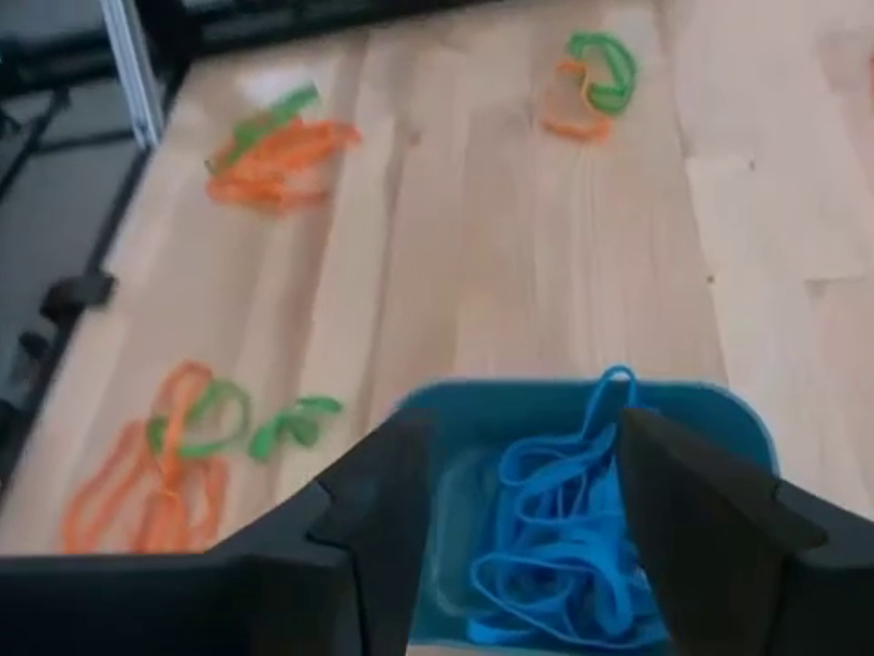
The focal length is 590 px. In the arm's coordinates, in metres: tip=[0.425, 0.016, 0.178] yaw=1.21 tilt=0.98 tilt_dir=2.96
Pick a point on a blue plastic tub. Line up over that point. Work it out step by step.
Blue plastic tub: pixel (488, 412)
Spot straight below the gripper: (586, 585)
Error right in the picture ~ -0.035 m
Error up in the picture ~ 0.073 m
Picture right, in the arm's axes = (cos(yaw), sin(yaw)) = (cos(1.21), sin(1.21)) = (0.353, 0.936)
Picture up, in the arm's axes = (-sin(yaw), cos(yaw)) = (-0.936, 0.353)
Move = error right * picture right + error up * picture up = -0.035 * (0.353, 0.936) + 0.073 * (-0.936, 0.353) = (-0.081, -0.007) m
New position = tip + move = (0.425, 0.016) + (-0.081, -0.007) = (0.344, 0.009) m
Length of the move = sqrt((-0.081)**2 + (-0.007)**2) = 0.081 m
Lined up before the move (within 0.02 m)? 0.081 >= 0.02, so no
